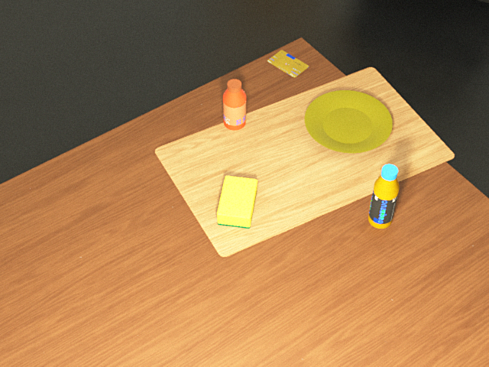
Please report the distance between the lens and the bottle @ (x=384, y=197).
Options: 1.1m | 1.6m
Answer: 1.6m
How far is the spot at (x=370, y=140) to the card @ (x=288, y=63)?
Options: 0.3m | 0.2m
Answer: 0.3m
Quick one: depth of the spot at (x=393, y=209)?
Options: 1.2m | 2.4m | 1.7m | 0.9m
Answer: 1.7m
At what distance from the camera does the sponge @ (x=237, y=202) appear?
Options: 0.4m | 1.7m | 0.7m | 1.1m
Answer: 1.7m
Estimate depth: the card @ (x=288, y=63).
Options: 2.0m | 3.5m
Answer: 2.0m
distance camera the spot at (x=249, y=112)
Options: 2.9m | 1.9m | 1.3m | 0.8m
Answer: 1.9m
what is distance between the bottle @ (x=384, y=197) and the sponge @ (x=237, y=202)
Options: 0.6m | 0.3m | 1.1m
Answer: 0.3m
